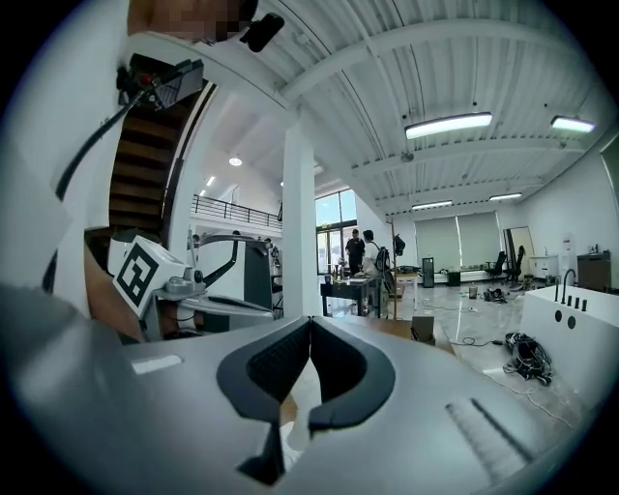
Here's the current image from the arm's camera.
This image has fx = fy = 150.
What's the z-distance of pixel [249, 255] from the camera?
1267 millimeters.
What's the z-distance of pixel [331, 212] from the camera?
7035 millimeters.
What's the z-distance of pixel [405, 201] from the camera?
3630 millimeters.
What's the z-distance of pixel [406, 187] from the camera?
3187 millimeters.
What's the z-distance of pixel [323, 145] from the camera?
1763 millimeters.
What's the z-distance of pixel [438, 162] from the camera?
2083 millimeters.
